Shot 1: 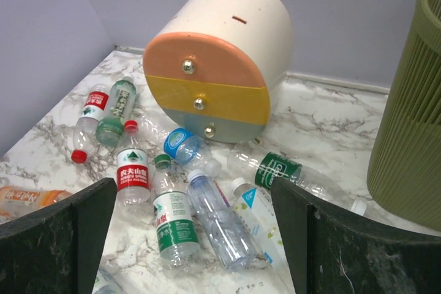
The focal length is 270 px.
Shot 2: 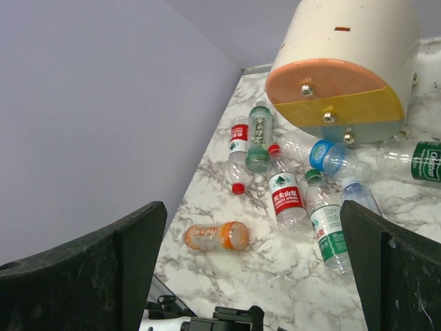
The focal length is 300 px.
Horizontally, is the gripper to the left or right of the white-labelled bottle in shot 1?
Right
